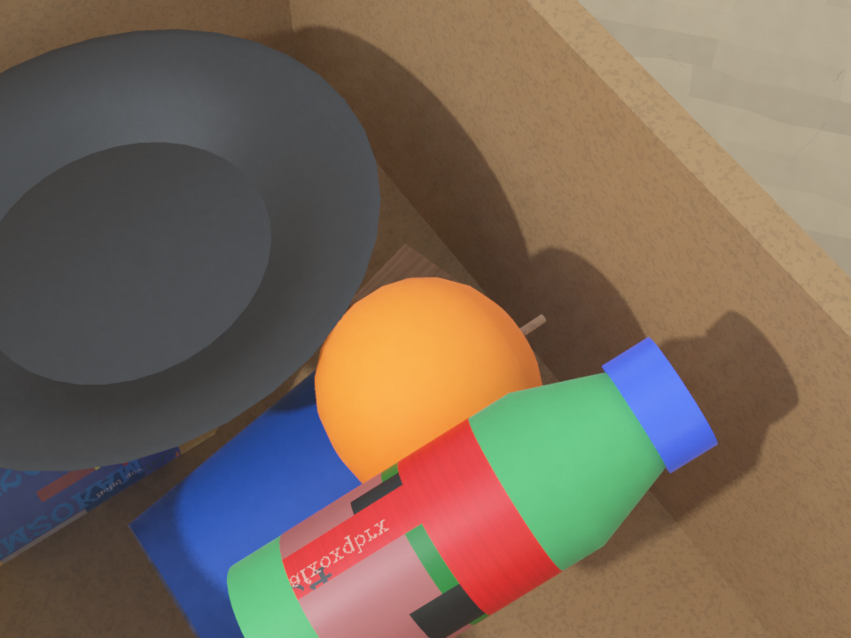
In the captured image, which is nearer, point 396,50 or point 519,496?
point 519,496

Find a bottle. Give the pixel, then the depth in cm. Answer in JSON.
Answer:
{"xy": [477, 510], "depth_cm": 29.3}

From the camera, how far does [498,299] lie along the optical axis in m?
0.496

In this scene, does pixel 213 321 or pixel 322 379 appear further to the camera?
pixel 213 321

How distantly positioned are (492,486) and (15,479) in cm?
18.7

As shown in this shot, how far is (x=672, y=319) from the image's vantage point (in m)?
0.382

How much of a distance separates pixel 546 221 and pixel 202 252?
0.111 m

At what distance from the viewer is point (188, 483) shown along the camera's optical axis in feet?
1.307

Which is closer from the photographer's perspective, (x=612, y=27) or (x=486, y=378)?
(x=486, y=378)

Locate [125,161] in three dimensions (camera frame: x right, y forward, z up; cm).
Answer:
(-9.5, 41.4, 5.0)

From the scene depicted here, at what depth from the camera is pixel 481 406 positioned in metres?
0.329

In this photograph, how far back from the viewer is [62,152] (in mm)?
417

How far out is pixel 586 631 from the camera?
44.3 cm

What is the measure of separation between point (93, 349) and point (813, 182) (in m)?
0.308

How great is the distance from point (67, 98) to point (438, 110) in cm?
12.3

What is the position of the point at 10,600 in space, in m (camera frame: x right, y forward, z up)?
(-0.141, 0.444, -0.096)

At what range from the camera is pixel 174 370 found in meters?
0.366

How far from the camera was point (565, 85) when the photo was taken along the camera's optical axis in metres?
0.362
